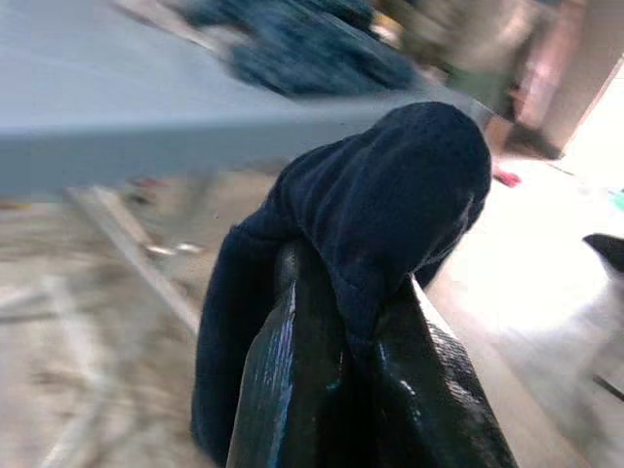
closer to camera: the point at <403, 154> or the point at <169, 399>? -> point at <403, 154>
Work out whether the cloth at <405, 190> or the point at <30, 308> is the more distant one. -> point at <30, 308>
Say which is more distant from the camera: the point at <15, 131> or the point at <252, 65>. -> point at <252, 65>
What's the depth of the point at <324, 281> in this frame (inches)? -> 2.7
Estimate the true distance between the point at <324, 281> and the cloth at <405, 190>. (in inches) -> 0.8
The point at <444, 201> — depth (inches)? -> 2.5
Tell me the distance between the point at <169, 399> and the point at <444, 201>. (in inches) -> 36.9
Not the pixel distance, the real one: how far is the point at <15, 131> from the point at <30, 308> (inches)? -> 36.2
